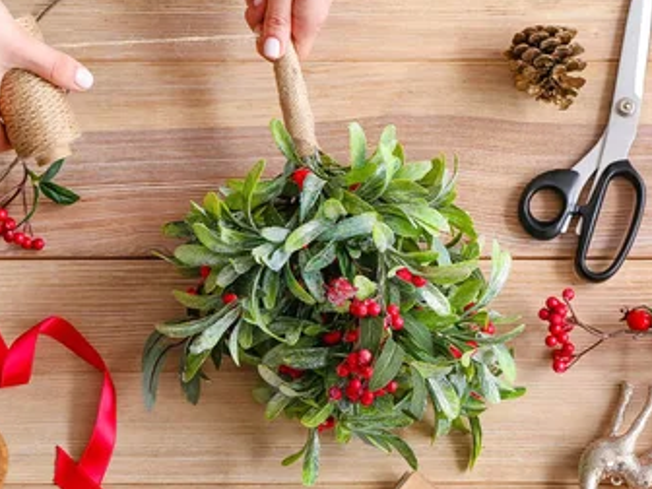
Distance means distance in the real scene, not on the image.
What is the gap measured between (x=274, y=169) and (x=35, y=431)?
36cm

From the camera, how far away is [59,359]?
1125 millimetres

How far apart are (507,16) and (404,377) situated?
412mm

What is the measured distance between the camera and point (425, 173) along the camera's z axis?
1.00 metres

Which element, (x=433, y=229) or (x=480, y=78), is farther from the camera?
(x=480, y=78)

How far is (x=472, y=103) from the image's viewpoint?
1164 mm

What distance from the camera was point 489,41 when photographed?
1.17 m

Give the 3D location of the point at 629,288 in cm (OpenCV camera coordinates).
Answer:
(31, 5, 116)

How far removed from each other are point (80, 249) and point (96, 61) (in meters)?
0.20

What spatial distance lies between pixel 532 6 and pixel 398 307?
0.40 m

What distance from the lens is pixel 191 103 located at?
1.15m

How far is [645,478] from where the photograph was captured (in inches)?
43.4

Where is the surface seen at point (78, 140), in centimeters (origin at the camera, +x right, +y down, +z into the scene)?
(-25, -11, 114)

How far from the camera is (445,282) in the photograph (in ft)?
3.23

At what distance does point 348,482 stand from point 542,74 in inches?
17.9

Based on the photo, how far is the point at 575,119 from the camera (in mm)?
1162

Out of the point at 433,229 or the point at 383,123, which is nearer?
the point at 433,229

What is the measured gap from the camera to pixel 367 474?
113 cm

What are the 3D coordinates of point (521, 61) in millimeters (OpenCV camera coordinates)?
(197, -185, 1129)

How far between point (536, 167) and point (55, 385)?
1.77ft

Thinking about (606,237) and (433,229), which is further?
(606,237)
